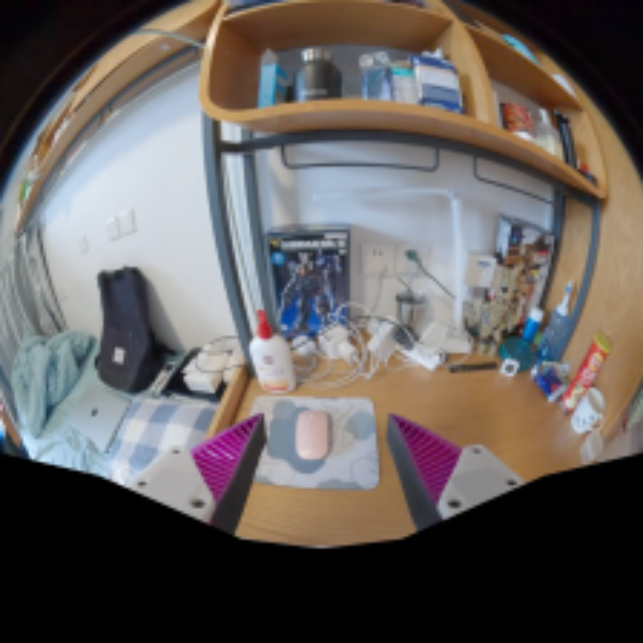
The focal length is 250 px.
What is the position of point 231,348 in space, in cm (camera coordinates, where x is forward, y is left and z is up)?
(80.2, 30.5, -9.4)

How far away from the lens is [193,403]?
0.611 metres

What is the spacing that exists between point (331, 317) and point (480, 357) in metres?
0.440

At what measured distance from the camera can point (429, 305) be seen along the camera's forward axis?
689 mm

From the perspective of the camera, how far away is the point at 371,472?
38.5 cm

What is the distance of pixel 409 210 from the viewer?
22.14 inches

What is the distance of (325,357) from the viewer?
25.69 inches

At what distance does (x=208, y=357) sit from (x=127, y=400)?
16.72 inches

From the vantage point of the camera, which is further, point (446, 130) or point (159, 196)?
point (159, 196)

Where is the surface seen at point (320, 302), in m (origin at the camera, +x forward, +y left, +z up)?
(0.644, 0.005, 0.046)

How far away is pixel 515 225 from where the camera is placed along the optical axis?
46.0cm

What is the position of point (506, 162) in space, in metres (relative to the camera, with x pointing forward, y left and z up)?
(0.331, -0.394, 0.338)

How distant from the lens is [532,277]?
52.0cm

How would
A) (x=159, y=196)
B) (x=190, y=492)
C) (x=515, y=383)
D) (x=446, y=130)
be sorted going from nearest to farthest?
(x=190, y=492) → (x=446, y=130) → (x=515, y=383) → (x=159, y=196)

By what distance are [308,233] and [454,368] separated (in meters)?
0.494

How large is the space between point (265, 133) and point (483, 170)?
53.4cm

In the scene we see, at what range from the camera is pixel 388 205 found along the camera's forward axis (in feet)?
1.846

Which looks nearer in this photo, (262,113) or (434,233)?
(262,113)

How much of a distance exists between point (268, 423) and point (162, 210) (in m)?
0.700

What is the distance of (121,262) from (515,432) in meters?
1.345

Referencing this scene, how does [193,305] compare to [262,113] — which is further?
[193,305]

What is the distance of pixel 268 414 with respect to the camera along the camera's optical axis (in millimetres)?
509

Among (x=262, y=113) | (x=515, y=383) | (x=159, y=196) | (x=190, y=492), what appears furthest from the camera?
(x=159, y=196)
